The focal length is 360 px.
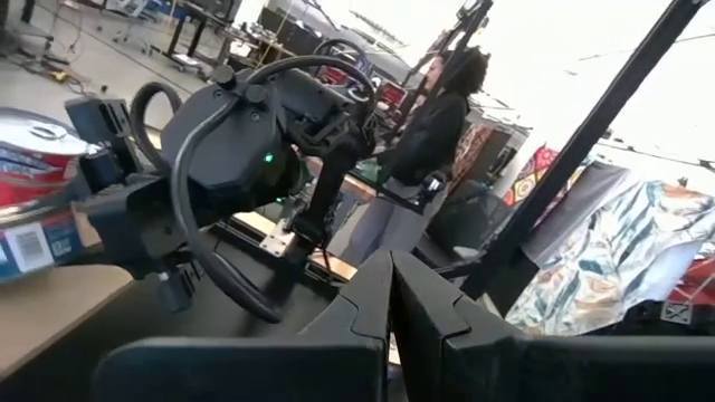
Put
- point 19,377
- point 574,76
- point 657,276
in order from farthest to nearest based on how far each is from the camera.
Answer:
point 574,76, point 657,276, point 19,377

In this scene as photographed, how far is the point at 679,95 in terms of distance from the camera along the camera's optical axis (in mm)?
2886

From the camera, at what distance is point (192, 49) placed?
17.402 ft

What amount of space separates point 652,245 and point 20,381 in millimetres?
2837

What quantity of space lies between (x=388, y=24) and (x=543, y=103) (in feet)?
6.666

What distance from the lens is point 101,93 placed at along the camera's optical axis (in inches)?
122.24

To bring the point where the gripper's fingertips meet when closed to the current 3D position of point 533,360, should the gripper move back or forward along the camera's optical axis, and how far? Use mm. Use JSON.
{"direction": "back", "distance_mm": 74}

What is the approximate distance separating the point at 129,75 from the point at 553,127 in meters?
4.777

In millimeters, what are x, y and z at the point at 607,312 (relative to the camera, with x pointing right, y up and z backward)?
(1542, -673, -2232)

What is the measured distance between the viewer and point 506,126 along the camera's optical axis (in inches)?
181.61

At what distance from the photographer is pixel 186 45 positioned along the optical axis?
5264 mm

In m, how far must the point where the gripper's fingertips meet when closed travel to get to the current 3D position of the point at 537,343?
0.075

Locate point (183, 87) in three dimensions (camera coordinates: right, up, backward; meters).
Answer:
(-2.135, 1.415, -4.365)

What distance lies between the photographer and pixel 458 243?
8.364 feet

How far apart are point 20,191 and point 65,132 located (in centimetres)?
7.1

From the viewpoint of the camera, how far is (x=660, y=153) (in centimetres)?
278.9

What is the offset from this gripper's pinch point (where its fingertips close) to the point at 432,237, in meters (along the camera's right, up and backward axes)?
(0.517, -0.219, -2.501)

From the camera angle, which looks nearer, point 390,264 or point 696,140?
point 390,264

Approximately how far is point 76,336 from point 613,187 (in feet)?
11.054

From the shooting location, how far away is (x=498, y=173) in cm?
465.0

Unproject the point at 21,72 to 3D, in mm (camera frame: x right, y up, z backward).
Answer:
(-2582, 1011, -2742)

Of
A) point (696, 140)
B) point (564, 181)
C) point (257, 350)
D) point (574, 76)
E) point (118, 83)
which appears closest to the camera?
point (257, 350)

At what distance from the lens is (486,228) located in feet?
8.362

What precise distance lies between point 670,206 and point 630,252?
37.2cm

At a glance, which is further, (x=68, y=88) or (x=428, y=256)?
(x=68, y=88)

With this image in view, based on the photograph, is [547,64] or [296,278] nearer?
[296,278]

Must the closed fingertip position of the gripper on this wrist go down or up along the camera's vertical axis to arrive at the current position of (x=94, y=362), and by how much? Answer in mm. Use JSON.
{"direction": "down", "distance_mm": 164}
